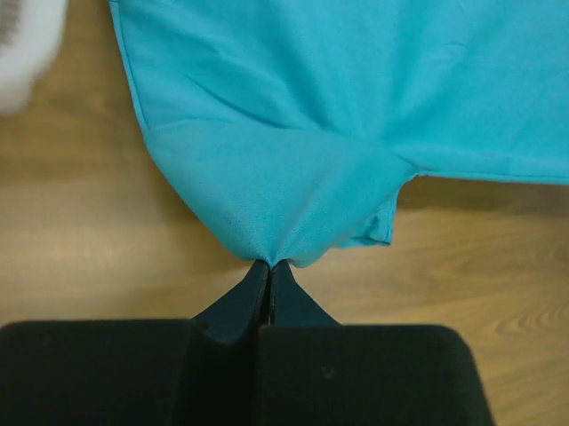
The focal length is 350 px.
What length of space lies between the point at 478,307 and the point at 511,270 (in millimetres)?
68

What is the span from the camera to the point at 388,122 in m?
0.308

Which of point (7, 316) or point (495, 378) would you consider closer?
point (7, 316)

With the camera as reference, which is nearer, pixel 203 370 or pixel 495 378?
pixel 203 370

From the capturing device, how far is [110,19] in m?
0.259

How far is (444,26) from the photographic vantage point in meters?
0.313

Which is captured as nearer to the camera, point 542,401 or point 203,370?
point 203,370

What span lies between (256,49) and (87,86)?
0.413 feet

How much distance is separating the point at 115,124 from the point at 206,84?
2.85 inches

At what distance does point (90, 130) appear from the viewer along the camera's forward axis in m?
0.240

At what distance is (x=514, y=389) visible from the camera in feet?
1.147

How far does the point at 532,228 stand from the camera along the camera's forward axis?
40.3cm

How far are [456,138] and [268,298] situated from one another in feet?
0.951

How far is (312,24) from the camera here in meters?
0.275

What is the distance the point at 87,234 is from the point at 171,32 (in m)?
0.155

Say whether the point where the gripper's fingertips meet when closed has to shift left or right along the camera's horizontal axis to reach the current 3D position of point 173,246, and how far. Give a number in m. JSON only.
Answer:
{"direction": "left", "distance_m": 0.074}

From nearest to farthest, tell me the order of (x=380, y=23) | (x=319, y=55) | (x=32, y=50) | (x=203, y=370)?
(x=203, y=370) < (x=32, y=50) < (x=319, y=55) < (x=380, y=23)

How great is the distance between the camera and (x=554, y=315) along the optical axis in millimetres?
392

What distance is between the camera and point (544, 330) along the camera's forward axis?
381mm

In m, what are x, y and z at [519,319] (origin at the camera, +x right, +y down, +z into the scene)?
(0.250, 0.109, 0.369)

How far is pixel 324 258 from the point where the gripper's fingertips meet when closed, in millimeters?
149

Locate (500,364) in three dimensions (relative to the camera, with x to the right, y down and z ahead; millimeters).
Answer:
(216, 149, 348)

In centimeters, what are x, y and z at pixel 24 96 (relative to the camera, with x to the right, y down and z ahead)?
(-16.0, -7.4, 21.0)

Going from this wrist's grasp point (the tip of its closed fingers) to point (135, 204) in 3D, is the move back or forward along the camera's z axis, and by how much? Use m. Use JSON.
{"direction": "forward", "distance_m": 0.094}

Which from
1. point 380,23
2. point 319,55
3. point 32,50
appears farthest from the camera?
point 380,23

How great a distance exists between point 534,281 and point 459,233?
0.121 m

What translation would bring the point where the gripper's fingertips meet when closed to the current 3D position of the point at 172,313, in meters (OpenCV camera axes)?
(-0.073, 0.048, 0.091)
